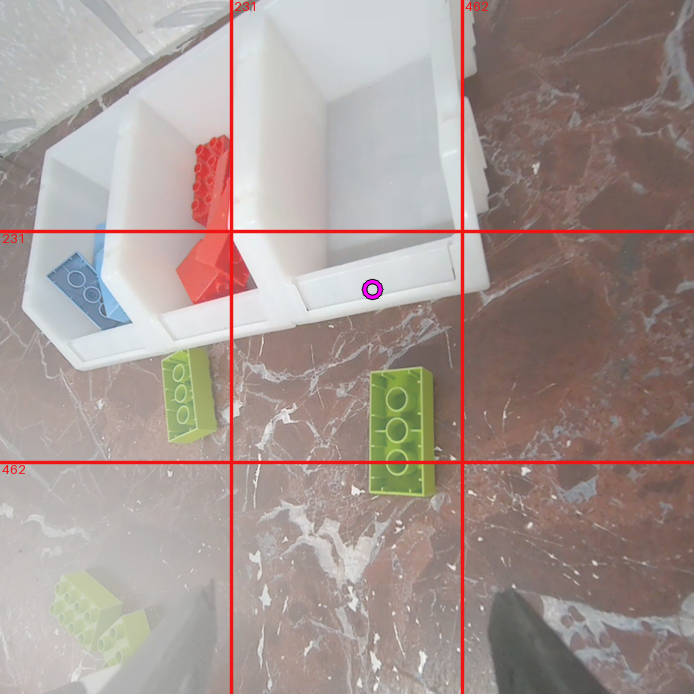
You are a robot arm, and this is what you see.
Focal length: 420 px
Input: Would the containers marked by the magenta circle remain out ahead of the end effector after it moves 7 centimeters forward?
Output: yes
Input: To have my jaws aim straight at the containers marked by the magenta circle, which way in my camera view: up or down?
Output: up
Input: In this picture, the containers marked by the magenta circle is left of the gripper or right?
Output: right
